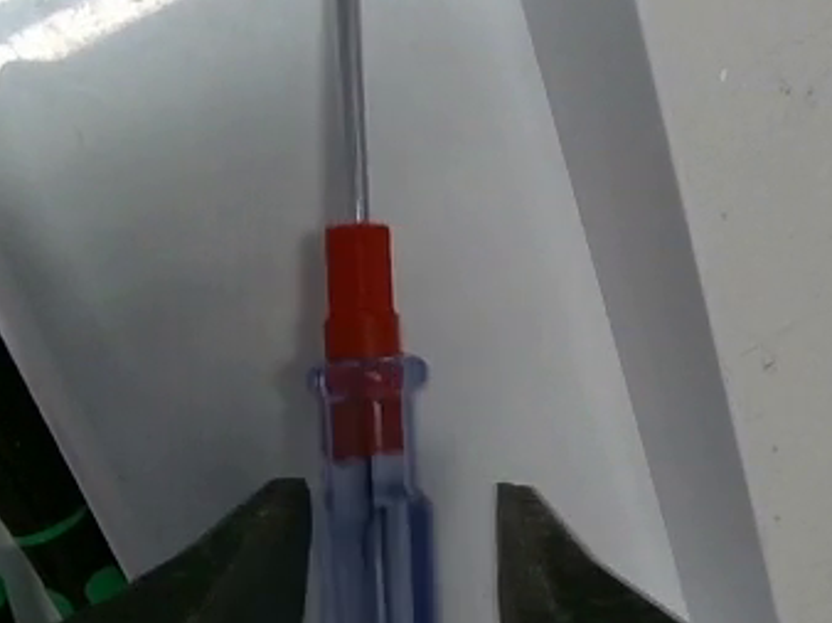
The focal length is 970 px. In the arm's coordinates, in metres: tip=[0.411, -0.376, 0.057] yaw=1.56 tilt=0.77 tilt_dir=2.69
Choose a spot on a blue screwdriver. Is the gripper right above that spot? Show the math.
Blue screwdriver: pixel (380, 572)
Going straight down, the gripper lands at: (368, 477)
Error right in the picture ≈ 0.002 m
Error up in the picture ≈ -0.017 m
Picture right, in the arm's axes = (cos(yaw), sin(yaw)) = (cos(1.56), sin(1.56)) = (0.011, 1.000)
Picture up, in the arm's axes = (-sin(yaw), cos(yaw)) = (-1.000, 0.011)
Move = error right · picture right + error up · picture up = 0.002 · (0.011, 1.000) + (-0.017) · (-1.000, 0.011) = (0.017, 0.002) m
Target = tip + move = (0.411, -0.376) + (0.017, 0.002) = (0.428, -0.374) m
Distance to move = √(0.017² + 0.002²) = 0.017 m
Lined up (within 0.02 m)? 0.017 < 0.02, so yes
